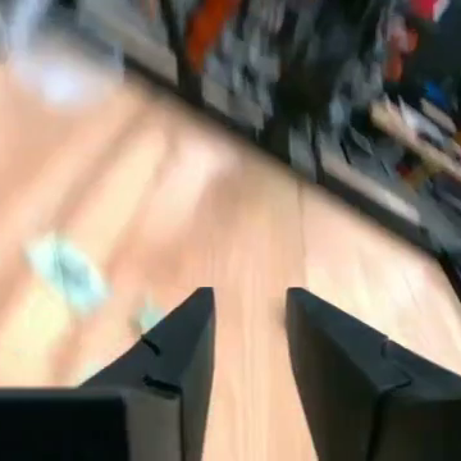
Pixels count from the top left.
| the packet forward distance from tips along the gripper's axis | 16 cm. |
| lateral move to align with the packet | Left: 10 cm. |
